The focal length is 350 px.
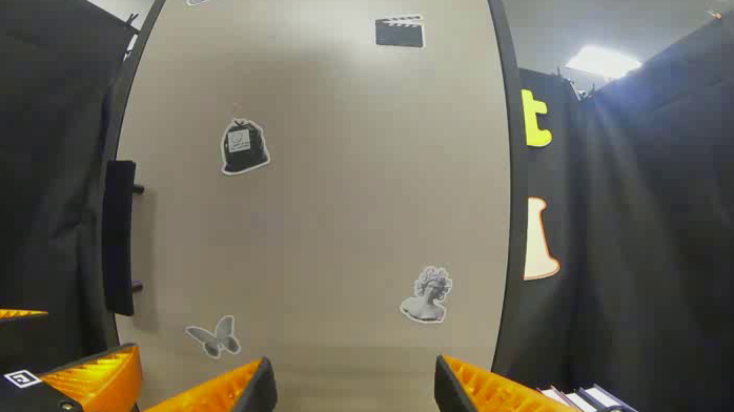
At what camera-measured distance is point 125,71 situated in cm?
25.7

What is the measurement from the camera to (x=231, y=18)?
0.27 meters

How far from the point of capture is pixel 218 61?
267 mm

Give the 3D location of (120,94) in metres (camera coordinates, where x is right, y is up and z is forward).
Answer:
(-0.250, 0.132, 0.256)

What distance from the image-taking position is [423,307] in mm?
258

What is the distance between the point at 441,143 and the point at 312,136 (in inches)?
4.09

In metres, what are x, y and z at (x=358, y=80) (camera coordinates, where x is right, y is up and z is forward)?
(-0.007, 0.120, 0.265)

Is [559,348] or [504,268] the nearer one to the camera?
[504,268]

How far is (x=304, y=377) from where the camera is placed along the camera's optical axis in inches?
10.09

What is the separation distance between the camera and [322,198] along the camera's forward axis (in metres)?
0.26

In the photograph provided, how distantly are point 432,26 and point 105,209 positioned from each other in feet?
1.13

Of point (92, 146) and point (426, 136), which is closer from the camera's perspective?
point (426, 136)

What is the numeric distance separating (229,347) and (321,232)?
14.6 centimetres

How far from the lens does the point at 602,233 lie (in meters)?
0.81

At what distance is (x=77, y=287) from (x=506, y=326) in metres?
1.08

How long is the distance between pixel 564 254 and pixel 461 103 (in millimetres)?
884

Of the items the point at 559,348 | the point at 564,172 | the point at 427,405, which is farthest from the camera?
the point at 564,172

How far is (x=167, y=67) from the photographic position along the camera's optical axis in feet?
0.87

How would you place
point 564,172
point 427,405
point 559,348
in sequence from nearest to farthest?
1. point 427,405
2. point 559,348
3. point 564,172

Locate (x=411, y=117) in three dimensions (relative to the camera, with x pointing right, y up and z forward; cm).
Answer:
(3.7, 8.2, 26.3)

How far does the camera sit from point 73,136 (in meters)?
0.71

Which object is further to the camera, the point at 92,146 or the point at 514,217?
the point at 92,146

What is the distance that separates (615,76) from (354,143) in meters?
1.15
